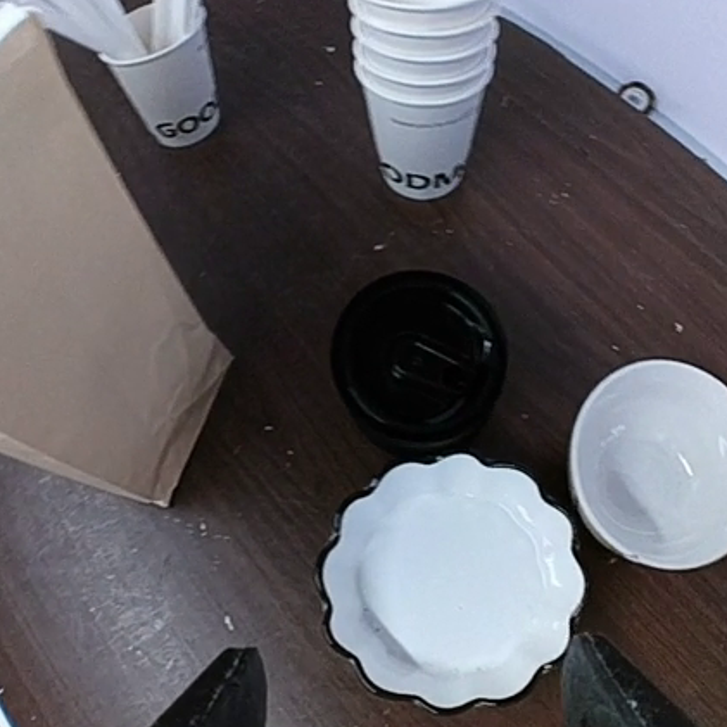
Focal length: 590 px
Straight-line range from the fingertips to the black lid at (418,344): 228 millimetres.
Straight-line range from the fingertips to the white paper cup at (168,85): 449 millimetres.
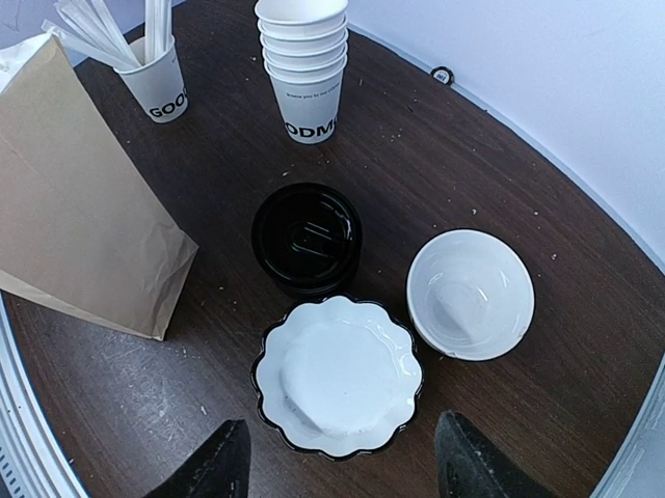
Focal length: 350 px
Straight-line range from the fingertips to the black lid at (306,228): 219 millimetres.
